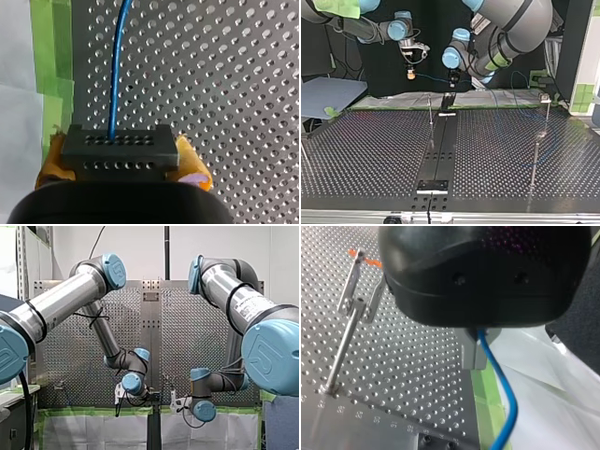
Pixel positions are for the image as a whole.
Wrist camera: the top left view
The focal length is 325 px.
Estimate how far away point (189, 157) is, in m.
0.120
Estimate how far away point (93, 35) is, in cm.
38.2
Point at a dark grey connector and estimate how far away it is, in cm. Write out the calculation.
Location: (119, 144)
Edge pixels: (62, 153), (177, 153)
Span in pixels = 177 - 62 = 115 px
Physical span ~ 4.1 cm
Depth = focal length * physical span / span in pixels = 325 * 4.1 / 115 = 11.6 cm
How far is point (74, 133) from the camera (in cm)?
12.7
